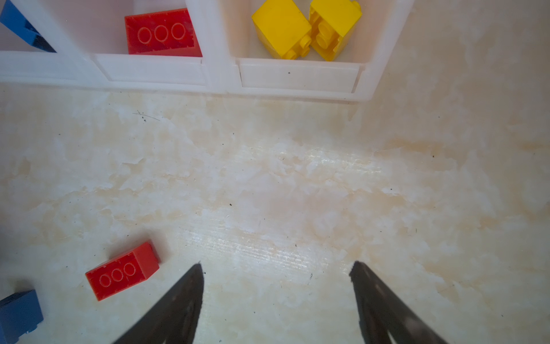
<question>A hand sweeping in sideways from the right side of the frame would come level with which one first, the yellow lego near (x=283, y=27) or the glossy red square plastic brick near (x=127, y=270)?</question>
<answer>the yellow lego</answer>
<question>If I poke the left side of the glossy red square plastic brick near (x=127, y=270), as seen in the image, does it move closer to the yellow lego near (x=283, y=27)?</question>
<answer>yes</answer>
